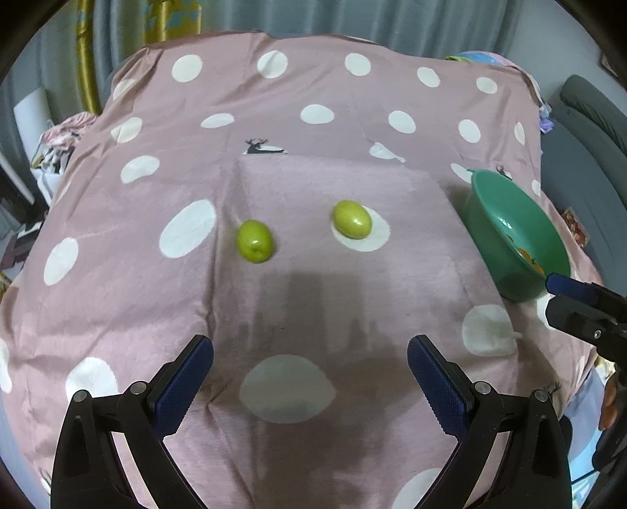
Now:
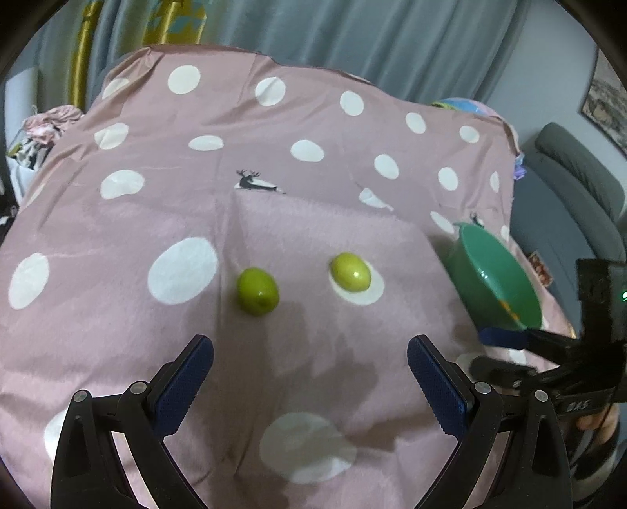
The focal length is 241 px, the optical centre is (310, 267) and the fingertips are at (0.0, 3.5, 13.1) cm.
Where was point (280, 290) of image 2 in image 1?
[281, 240]
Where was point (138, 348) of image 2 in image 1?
[148, 297]
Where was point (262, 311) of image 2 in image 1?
[259, 258]
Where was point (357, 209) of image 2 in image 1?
[363, 161]
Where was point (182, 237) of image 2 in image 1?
[189, 202]
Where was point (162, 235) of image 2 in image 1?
[172, 204]
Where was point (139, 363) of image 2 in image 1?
[148, 309]
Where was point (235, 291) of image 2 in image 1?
[233, 241]
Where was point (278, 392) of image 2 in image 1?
[269, 333]
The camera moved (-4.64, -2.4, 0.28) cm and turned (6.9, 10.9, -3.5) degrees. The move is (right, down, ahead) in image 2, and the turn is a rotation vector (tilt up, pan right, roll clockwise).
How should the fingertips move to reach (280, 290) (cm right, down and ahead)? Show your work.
Match in image 1: (281, 240)
Lens distortion: small
With the camera's turn undone = (281, 240) rotated by (-6.9, -10.9, 3.5) degrees = (234, 265)
Parallax in x = 234 - 280 = -46 px
Pixels from centre = 234 - 310 = -76 px
Depth = (focal length * move right - pixels from centre * move ahead) / parallax = (241 * (-4.64) - (-76) * 0.28) / (-46) = (-1118.24 - (-21.28)) / (-46) = -1096.96 / (-46) = 23.8 cm
Right of the camera = (x - centre x) * depth / focal length = (280 - 310) * 23.8 / 241 = -3.0 cm
Down from the camera = (y - centre y) * depth / focal length = (290 - 267) * 23.8 / 241 = 2.3 cm
Offset = (right, down, depth) - fingertips = (-3.0, 2.3, 23.8) - (0.0, 3.5, 13.1) = (-3.0, -1.2, 10.7) cm
Is that point where the fingertips would close? no
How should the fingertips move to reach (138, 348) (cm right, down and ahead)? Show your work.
Match in image 1: (148, 297)
Lens distortion: large, but it has little effect on this depth
With the camera's turn undone = (148, 297) rotated by (-6.9, -10.9, 3.5) degrees = (63, 321)
Parallax in x = 63 - 138 = -75 px
Pixels from centre = 63 - 310 = -247 px
Depth = (focal length * move right - pixels from centre * move ahead) / parallax = (241 * (-4.64) - (-247) * 0.28) / (-75) = (-1118.24 - (-69.16)) / (-75) = -1049.08 / (-75) = 14.0 cm
Right of the camera ~ -12.9 cm
Down from the camera ~ 6.1 cm
Offset = (right, down, depth) - fingertips = (-12.9, 6.1, 14.0) - (0.0, 3.5, 13.1) = (-12.9, 2.6, 0.9) cm
Is that point where the fingertips would close? no
